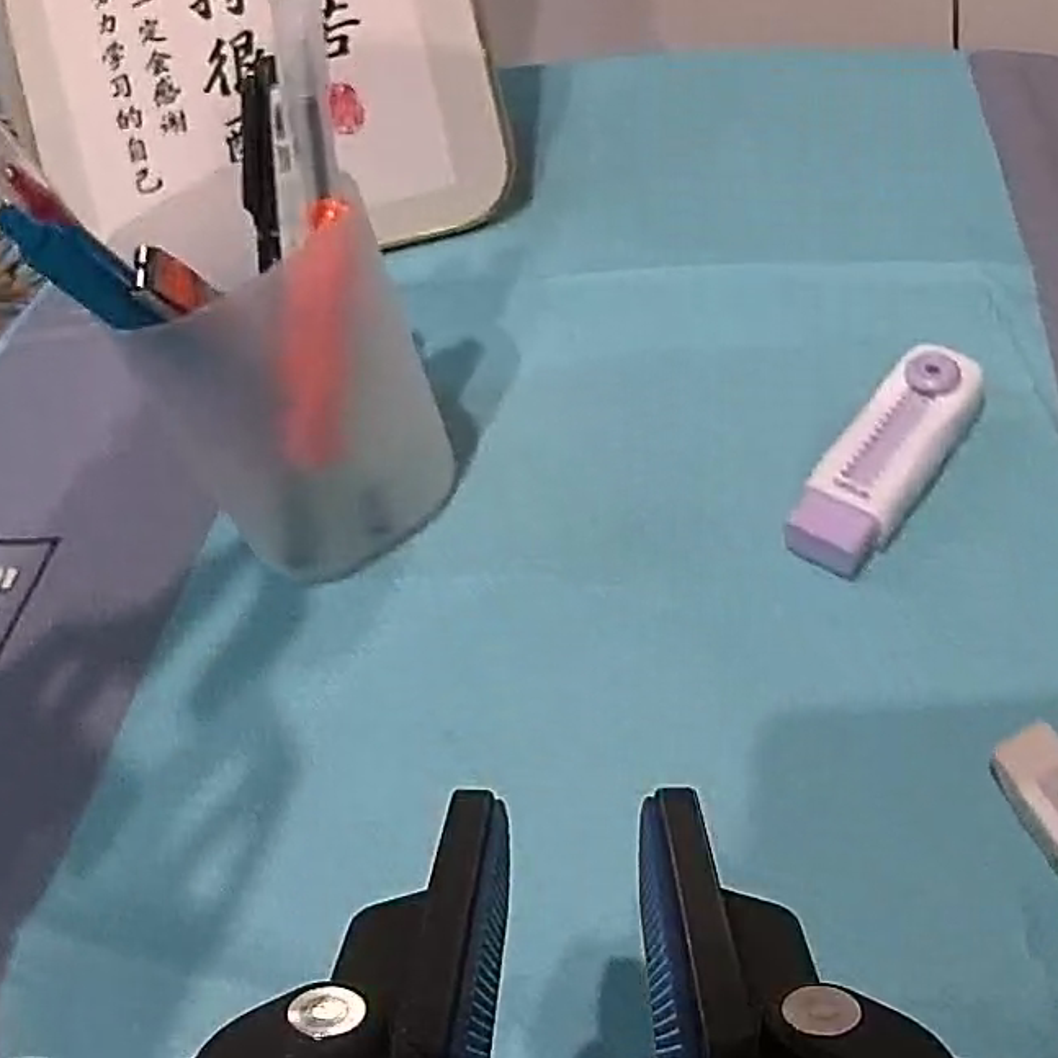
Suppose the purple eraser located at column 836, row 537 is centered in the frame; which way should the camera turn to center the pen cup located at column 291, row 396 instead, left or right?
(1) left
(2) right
(1) left
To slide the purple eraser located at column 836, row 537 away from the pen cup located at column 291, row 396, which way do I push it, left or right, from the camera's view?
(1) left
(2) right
(2) right
